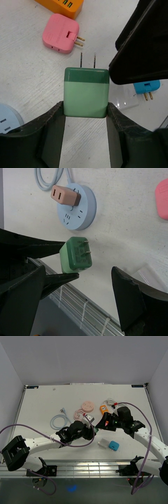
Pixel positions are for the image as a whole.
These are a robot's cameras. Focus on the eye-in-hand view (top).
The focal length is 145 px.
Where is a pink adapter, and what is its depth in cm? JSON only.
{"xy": [60, 33], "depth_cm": 25.8}
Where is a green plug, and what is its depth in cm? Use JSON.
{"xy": [86, 91], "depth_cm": 12.7}
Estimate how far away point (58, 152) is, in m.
0.111
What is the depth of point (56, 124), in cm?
10.7
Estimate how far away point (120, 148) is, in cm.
7.2
